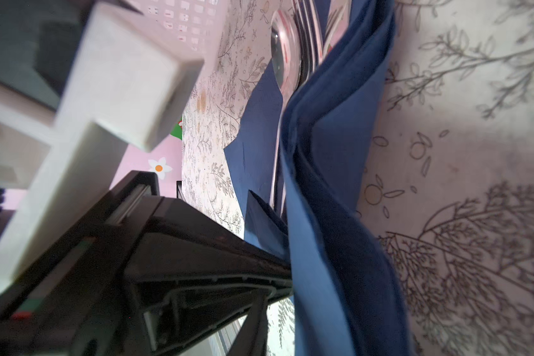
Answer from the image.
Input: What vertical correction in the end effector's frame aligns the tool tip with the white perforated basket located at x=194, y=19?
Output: Up by 5.3 inches
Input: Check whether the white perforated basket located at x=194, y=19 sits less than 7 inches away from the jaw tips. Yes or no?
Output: No
